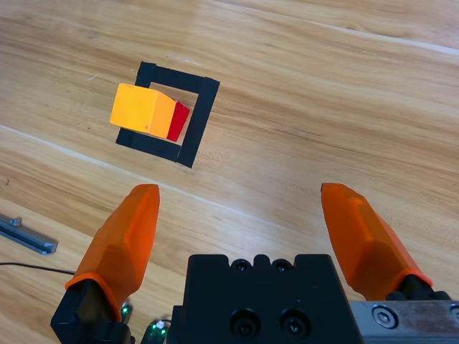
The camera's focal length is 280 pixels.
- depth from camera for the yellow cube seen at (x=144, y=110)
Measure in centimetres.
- roughly 24.5 cm
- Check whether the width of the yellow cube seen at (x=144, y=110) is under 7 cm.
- yes
